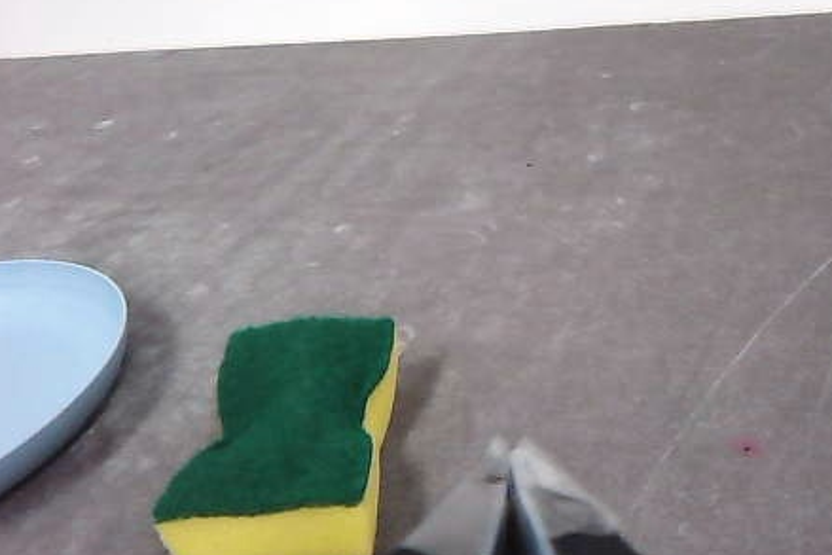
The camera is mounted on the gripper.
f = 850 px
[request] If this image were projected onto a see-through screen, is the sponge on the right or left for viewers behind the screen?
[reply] right
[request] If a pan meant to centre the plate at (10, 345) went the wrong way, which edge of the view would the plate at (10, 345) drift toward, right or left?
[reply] left
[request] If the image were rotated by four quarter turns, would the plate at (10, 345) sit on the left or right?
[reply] left
